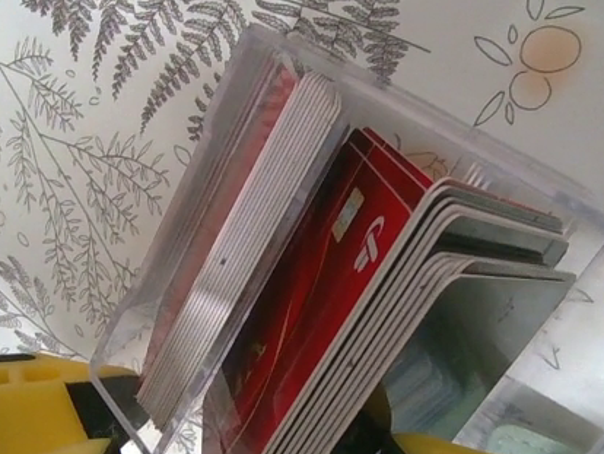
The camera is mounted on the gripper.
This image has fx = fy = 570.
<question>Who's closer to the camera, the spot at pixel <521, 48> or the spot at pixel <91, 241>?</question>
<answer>the spot at pixel <521, 48></answer>
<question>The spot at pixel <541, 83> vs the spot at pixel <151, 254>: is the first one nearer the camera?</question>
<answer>yes</answer>
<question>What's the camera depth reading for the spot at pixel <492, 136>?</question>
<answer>about 0.149 metres</answer>
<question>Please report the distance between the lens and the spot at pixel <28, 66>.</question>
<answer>about 0.221 metres</answer>
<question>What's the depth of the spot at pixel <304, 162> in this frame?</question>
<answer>about 0.108 metres</answer>
